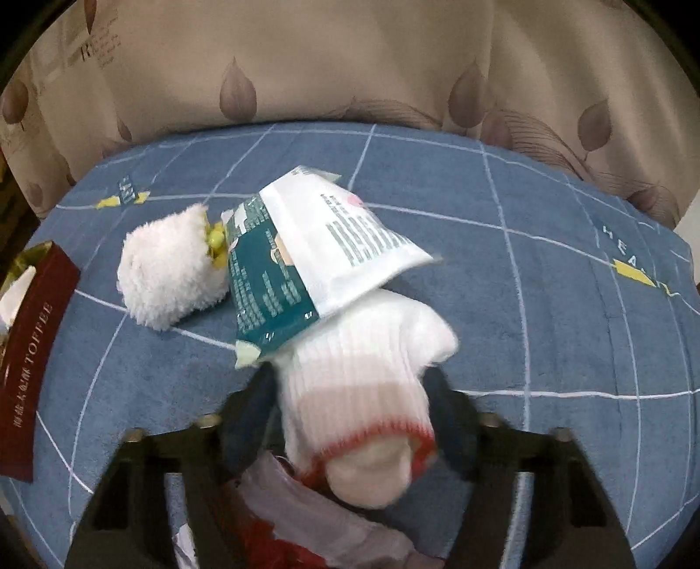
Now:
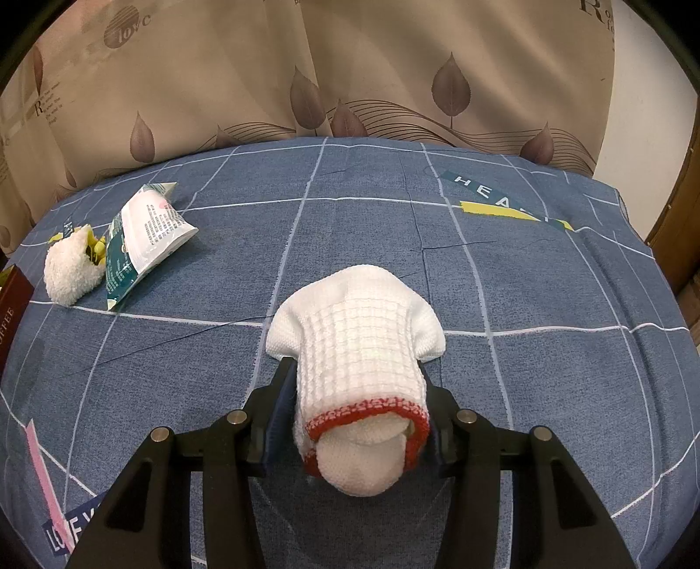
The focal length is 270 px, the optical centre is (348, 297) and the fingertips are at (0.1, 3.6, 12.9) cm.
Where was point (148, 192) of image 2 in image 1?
[312, 176]
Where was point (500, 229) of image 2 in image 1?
[638, 296]
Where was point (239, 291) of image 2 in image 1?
[491, 348]
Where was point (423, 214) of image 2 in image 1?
[597, 272]
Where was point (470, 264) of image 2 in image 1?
[628, 335]
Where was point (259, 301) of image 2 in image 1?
[515, 363]
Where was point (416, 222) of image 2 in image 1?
[596, 281]
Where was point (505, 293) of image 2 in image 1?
[643, 365]
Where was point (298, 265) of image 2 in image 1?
[532, 321]
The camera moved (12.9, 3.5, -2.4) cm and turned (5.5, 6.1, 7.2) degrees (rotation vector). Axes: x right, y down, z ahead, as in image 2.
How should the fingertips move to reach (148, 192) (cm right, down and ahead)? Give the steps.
In image 1: (312, 176)
Lens distortion: too large to triangulate
Depth by eye ≈ 17.5 cm
Right of the camera ≈ -17.4 cm
Down from the camera ≈ -9.2 cm
Offset = (right, down, depth) - fingertips = (-17.4, -9.2, 17.5) - (0.1, 3.6, 12.9) = (-17.5, -12.8, 4.6) cm
Between the fingers? no
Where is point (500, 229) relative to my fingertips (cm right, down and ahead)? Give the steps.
In image 1: (638, 296)
Lens distortion: too large to triangulate
Depth by eye ≈ 19.2 cm
Right of the camera ≈ 12.5 cm
Down from the camera ≈ -5.6 cm
Offset = (right, down, depth) - fingertips = (12.5, -5.6, 19.2) - (0.1, 3.6, 12.9) = (12.4, -9.2, 6.3) cm
Between the fingers? no
